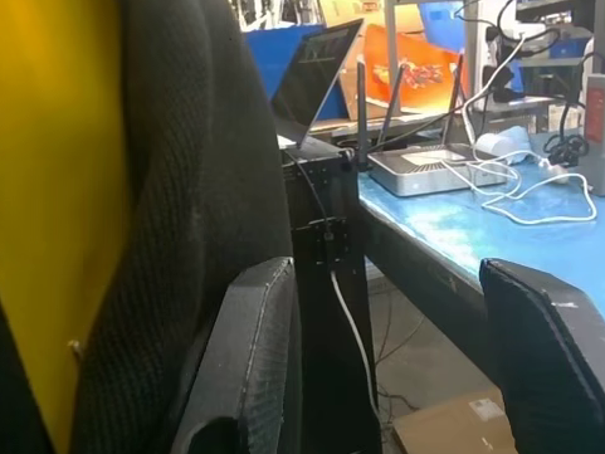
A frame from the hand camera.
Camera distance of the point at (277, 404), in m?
0.072

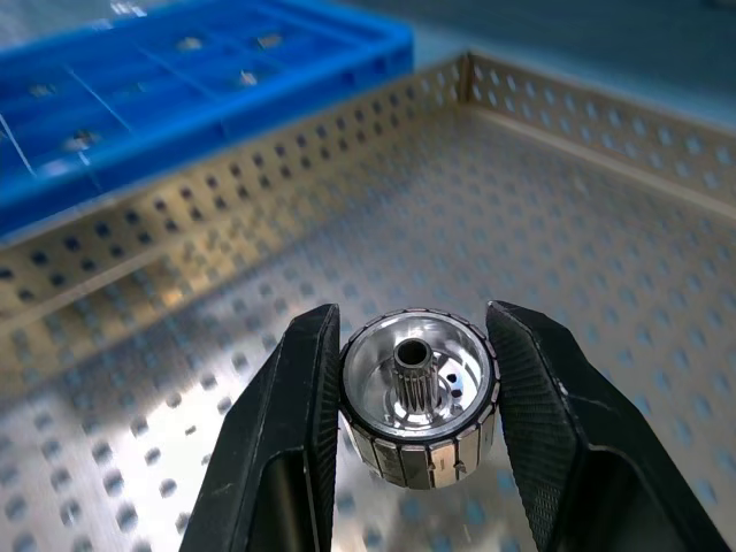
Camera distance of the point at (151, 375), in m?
0.192

